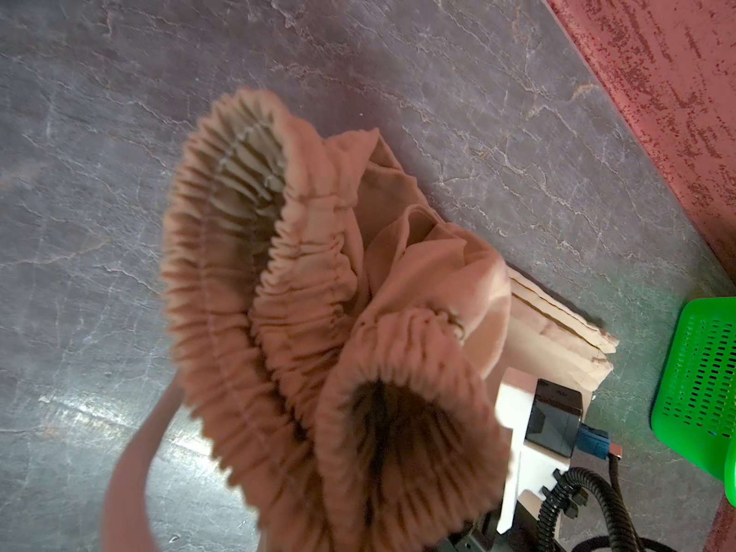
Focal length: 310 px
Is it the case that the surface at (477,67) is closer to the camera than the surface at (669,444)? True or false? true
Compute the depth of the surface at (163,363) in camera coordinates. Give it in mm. 209
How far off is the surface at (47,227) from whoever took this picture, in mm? 179
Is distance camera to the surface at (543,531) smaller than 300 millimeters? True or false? true
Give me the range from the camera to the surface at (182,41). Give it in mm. 198
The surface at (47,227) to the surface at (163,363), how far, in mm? 103
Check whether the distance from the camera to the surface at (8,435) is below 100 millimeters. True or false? false
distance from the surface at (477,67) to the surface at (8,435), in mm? 434
